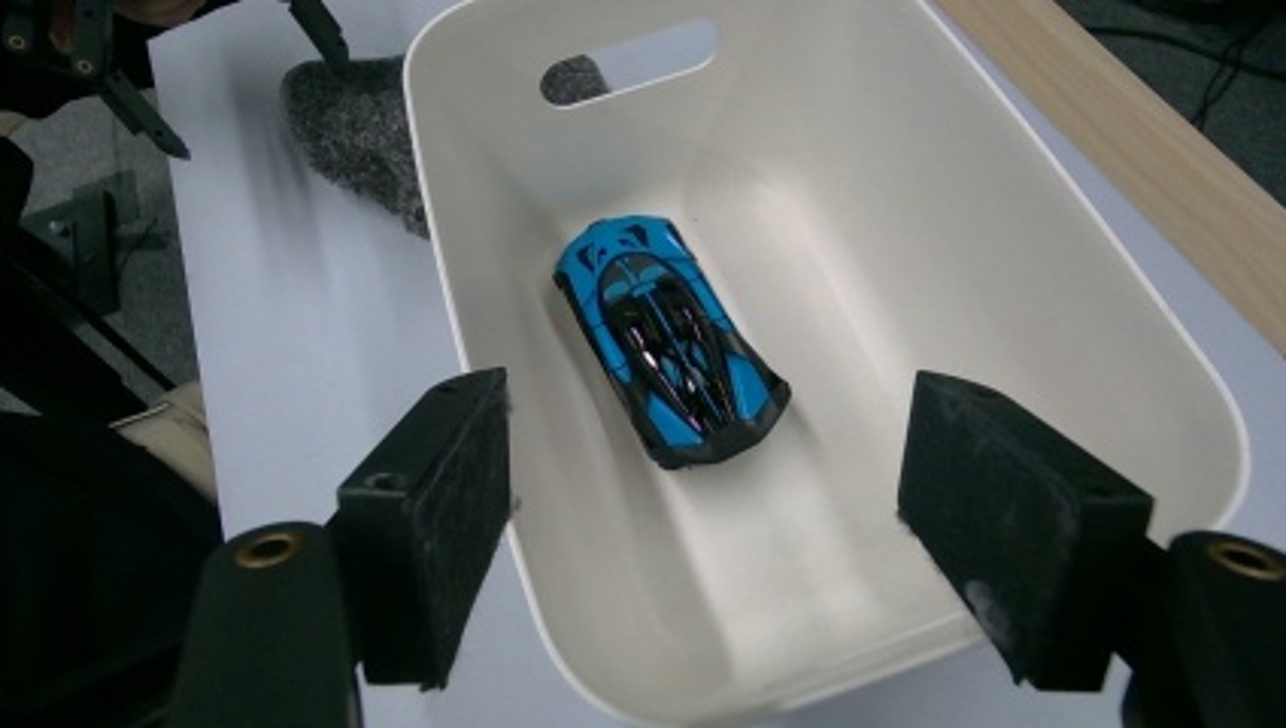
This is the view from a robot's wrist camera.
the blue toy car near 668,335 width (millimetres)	63
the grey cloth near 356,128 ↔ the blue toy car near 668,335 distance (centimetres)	21
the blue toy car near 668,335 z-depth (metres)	0.30
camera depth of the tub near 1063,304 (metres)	0.21
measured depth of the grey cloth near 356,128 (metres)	0.35
